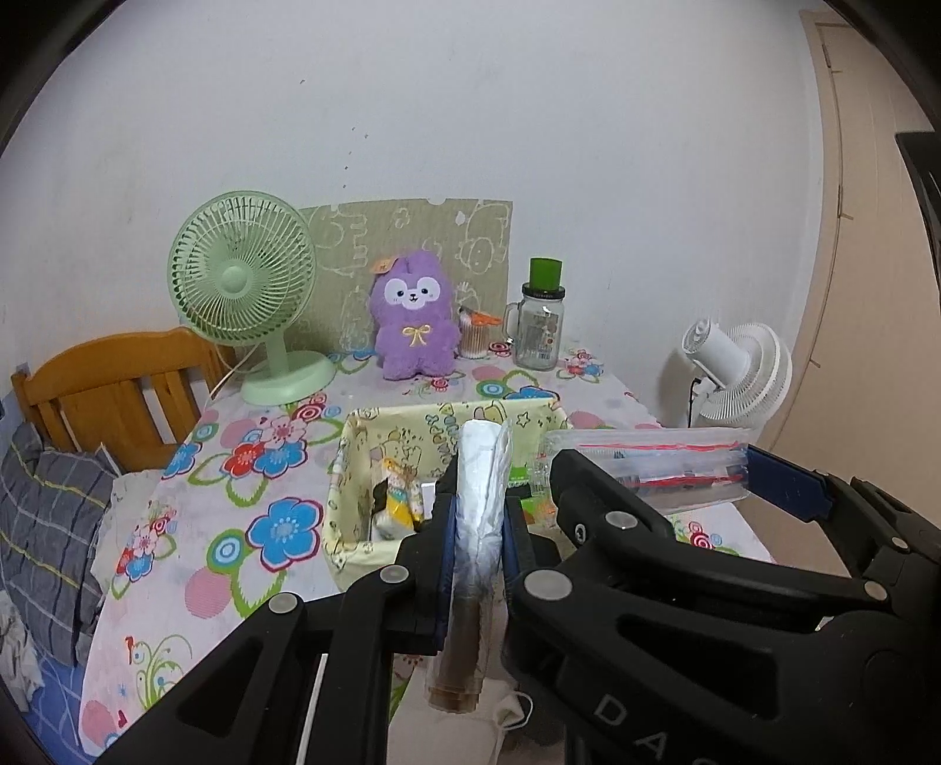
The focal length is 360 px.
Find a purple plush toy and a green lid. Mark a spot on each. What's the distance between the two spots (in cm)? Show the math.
Purple plush toy: at (410, 301), depth ~ 54.4 cm
Green lid: at (544, 269), depth ~ 52.5 cm
Gap in the image plane ~ 21.4 cm
Depth gap = 54.4 - 52.5 = 1.9 cm
Total distance = sqrt(gap in the image plane**2 + depth gap**2) = sqrt(21.4**2 + 1.9**2) = 21.5 cm
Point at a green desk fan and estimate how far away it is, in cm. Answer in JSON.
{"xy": [240, 269], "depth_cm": 34.5}
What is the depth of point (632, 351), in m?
0.795
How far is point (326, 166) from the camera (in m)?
0.475
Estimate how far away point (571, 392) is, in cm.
54.5
